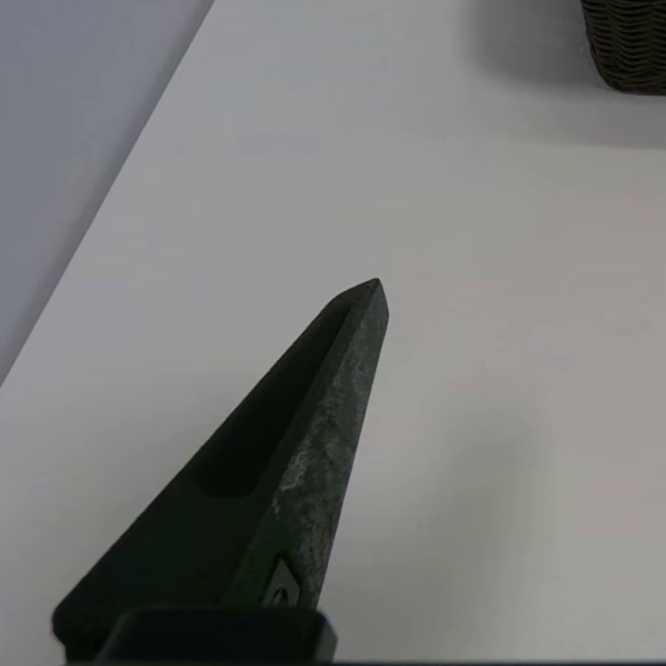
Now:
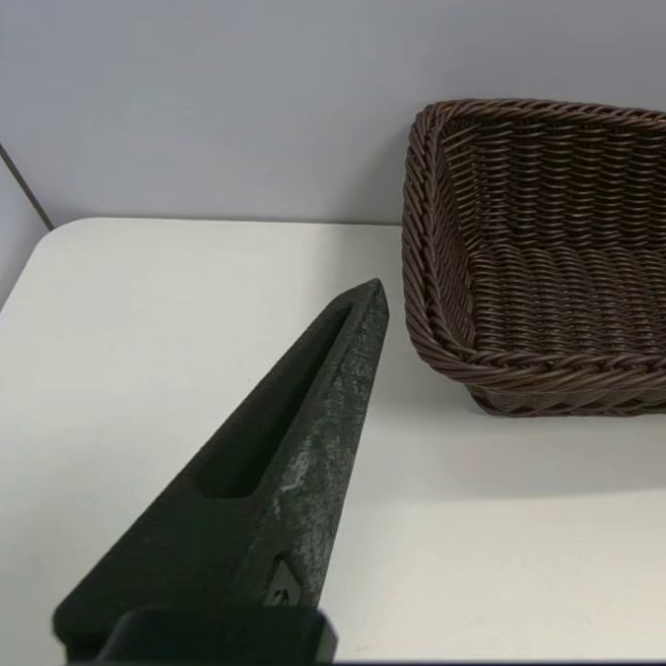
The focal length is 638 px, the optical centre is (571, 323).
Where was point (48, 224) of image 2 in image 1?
out of view
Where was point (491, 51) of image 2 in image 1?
out of view
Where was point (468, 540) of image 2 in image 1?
[592, 173]
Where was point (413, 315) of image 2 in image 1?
out of view
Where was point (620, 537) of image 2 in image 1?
out of view
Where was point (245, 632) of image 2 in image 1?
on the gripper
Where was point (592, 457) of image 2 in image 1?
out of view
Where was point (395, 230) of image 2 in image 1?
out of view
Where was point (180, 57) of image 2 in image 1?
out of view
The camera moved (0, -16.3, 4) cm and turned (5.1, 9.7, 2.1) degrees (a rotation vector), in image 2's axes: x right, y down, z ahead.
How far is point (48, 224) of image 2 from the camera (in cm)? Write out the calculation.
Same point in image 1: out of view, so can't triangulate
Estimated depth ≈ 41.8 cm
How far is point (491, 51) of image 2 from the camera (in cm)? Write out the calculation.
Same point in image 1: out of view, so can't triangulate
Estimated depth ≈ 36.4 cm
